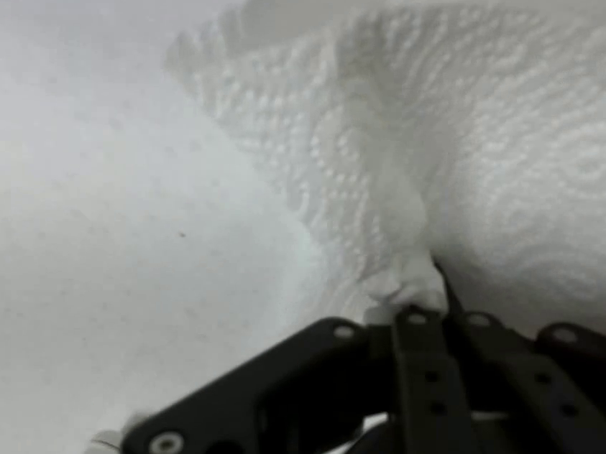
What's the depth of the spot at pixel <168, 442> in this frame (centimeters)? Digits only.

8.6

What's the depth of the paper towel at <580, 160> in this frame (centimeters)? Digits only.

13.3

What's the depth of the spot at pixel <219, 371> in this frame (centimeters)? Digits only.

23.4

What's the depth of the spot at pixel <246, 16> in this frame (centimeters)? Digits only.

13.9

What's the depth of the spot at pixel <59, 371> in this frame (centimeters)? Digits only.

26.6

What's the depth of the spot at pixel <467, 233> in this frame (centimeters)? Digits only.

15.3

